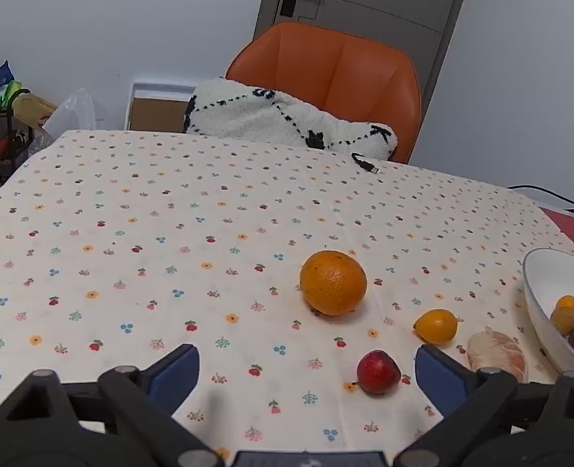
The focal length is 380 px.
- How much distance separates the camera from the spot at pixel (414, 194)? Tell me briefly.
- From the viewpoint of this photo, the spot at pixel (414, 194) is 439 mm away.
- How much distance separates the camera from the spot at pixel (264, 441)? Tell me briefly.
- From the viewpoint of this photo, the spot at pixel (264, 441) is 158 mm away.
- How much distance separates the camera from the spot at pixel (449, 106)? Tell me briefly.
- From the viewpoint of this photo, the spot at pixel (449, 106) is 1544 mm away.
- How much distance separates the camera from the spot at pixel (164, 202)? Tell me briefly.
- From the viewpoint of this photo, the spot at pixel (164, 202) is 312 mm away.
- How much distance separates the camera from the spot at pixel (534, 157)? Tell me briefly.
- From the viewpoint of this photo, the spot at pixel (534, 157) is 1052 mm away.
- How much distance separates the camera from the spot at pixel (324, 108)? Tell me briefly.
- From the viewpoint of this photo, the spot at pixel (324, 108) is 915 mm away.
